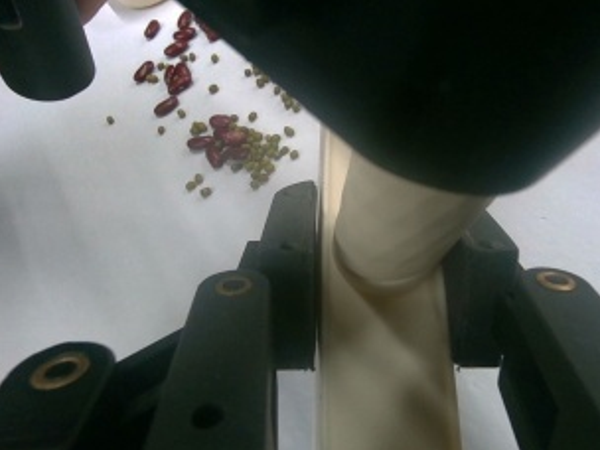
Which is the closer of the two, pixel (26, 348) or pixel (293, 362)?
Pixel (293, 362) is nearer.
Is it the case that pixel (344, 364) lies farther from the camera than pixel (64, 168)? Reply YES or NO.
NO.
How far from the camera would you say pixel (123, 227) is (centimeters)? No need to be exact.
Around 23 centimeters.
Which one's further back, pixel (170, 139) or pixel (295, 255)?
It's pixel (170, 139).
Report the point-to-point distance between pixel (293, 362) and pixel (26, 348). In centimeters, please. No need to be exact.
My estimate is 19 centimeters.
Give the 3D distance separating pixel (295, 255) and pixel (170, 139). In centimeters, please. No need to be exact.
I'd say 20 centimeters.
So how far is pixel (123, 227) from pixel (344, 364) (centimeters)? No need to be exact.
Somewhere around 19 centimeters.
